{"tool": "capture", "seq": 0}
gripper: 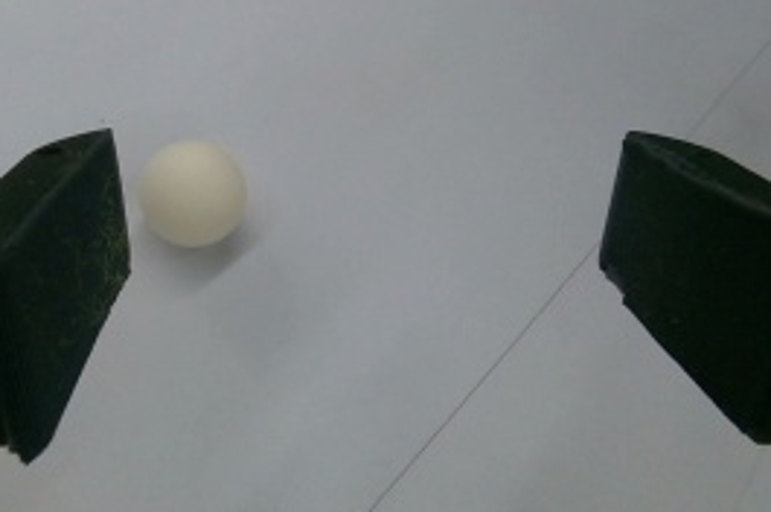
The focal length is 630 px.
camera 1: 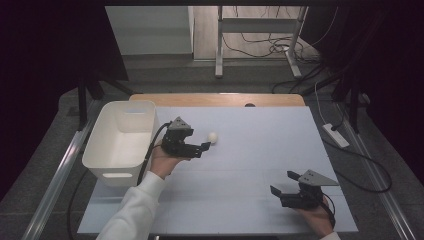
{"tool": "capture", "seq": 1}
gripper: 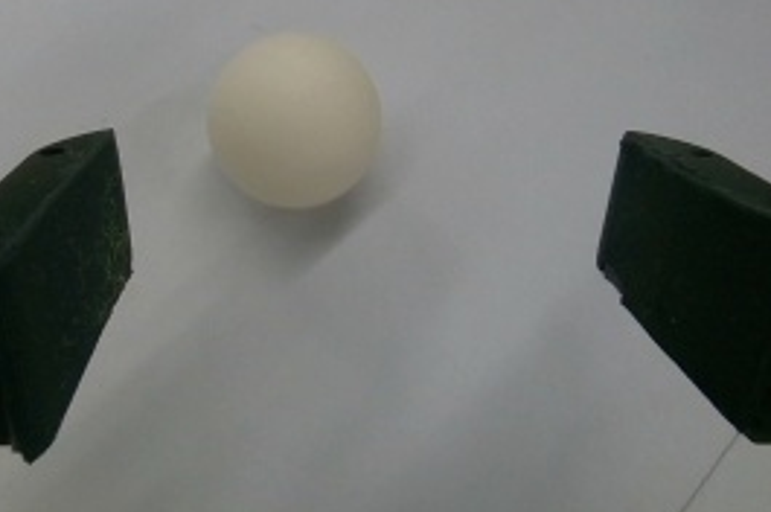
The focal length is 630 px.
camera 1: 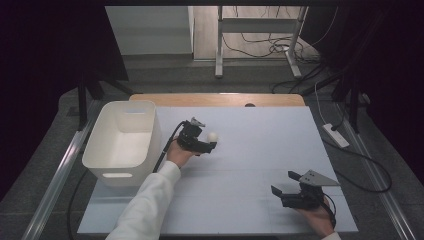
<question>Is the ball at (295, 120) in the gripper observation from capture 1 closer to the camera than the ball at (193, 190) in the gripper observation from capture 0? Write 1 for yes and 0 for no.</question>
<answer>1</answer>
